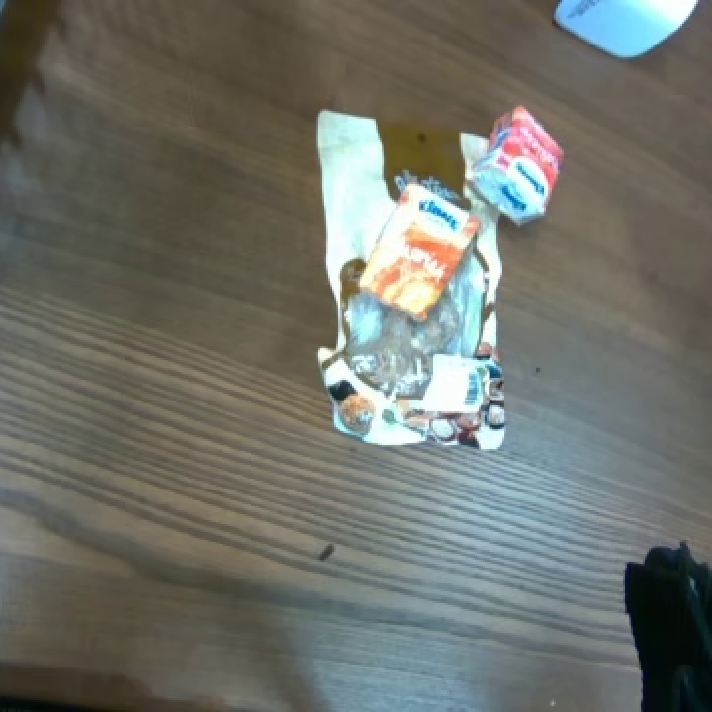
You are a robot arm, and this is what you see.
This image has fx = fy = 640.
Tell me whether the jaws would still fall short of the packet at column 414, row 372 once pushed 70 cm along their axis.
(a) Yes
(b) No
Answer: (b)
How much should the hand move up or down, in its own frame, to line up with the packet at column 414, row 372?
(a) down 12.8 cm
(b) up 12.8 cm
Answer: (a)
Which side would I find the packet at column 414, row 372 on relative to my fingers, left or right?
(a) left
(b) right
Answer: (b)
